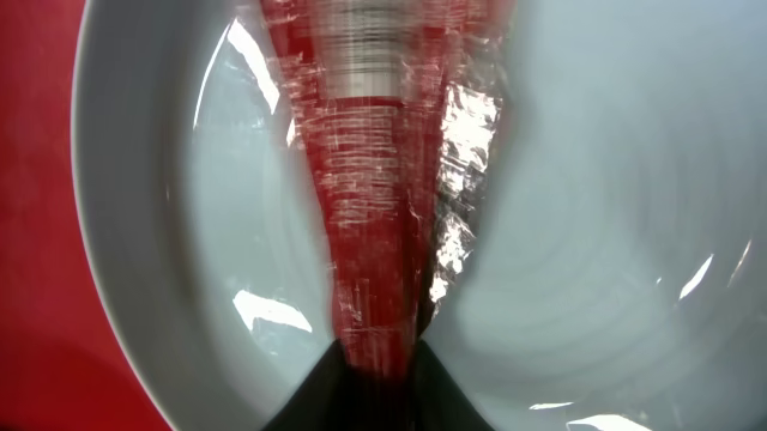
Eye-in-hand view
gripper line-up move for the plate seen at x=597, y=333: right: 2.1 inches and up: 0.2 inches
